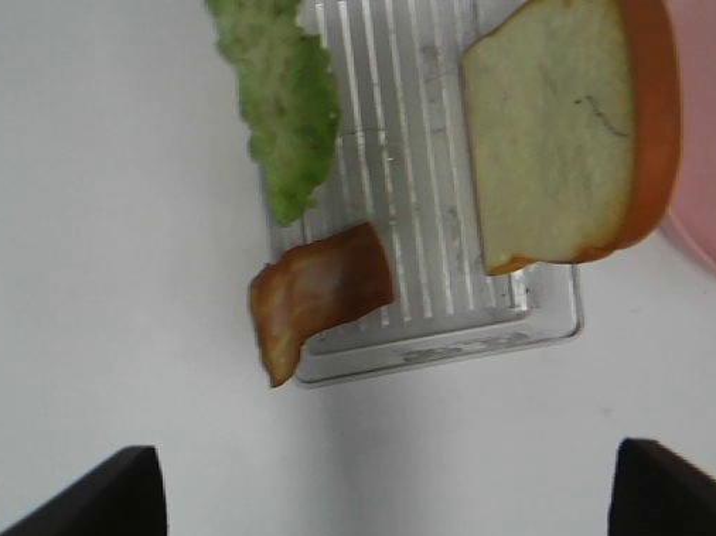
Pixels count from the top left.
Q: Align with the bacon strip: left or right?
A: left
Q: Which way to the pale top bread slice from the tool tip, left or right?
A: right
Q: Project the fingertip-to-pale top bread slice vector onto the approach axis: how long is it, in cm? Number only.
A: 16.0
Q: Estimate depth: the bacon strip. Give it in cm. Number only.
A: 34.1
